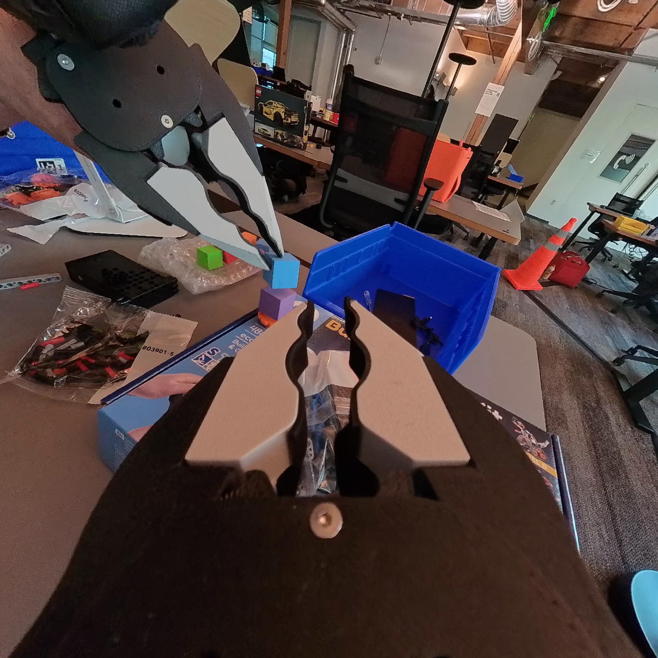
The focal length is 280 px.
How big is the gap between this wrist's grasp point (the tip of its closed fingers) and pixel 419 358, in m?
0.07

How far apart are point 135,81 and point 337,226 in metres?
1.52

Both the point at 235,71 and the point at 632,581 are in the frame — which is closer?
the point at 632,581

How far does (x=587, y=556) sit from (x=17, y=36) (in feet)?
5.37

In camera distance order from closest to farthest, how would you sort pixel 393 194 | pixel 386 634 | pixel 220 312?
pixel 386 634 < pixel 220 312 < pixel 393 194

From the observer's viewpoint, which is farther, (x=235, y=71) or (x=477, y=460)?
(x=235, y=71)

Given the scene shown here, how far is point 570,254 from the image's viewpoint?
11.138 ft

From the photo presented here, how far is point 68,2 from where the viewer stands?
0.256 ft

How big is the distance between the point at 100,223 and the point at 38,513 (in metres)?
0.44

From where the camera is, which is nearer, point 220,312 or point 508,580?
point 508,580

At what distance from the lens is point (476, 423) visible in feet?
0.24

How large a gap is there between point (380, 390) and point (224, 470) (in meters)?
0.04

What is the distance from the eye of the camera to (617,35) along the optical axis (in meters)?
4.57

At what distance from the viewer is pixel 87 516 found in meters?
0.18

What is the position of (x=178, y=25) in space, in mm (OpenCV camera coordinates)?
(-212, -426, 387)

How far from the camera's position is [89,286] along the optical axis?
33.5 cm

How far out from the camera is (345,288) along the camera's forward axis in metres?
0.47

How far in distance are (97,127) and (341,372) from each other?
0.20 meters

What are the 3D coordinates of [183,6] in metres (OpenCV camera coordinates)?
(-0.193, -0.427, 0.366)

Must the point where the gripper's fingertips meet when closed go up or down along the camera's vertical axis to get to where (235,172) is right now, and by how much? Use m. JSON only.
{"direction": "up", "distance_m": 0.094}

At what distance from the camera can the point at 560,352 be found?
2.03m

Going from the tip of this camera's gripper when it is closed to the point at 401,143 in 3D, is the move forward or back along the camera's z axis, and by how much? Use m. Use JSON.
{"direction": "forward", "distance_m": 1.051}

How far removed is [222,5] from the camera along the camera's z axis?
0.40 m

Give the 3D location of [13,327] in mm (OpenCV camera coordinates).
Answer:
(-316, -1, 276)

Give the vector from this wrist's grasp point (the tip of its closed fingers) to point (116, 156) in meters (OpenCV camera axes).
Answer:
(-0.120, -0.081, 0.002)

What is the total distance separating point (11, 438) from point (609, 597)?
1.53m

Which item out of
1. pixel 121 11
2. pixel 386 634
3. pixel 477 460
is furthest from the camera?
pixel 121 11
